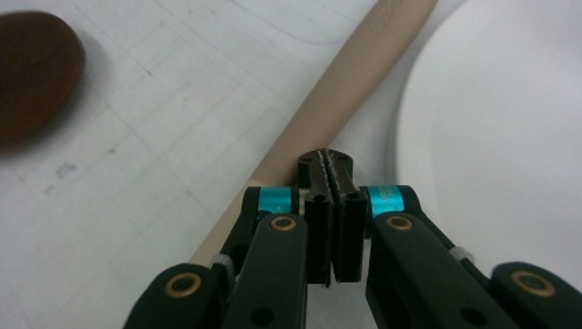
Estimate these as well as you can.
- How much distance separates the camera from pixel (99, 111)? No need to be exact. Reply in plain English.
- Pixel (99, 111) sits about 0.14 metres away.
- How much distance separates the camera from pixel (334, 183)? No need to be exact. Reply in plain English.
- Pixel (334, 183) sits about 0.08 metres away.
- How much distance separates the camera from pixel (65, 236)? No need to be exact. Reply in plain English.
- Pixel (65, 236) sits about 0.12 metres away.
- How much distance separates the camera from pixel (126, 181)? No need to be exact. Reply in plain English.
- Pixel (126, 181) sits about 0.12 metres away.
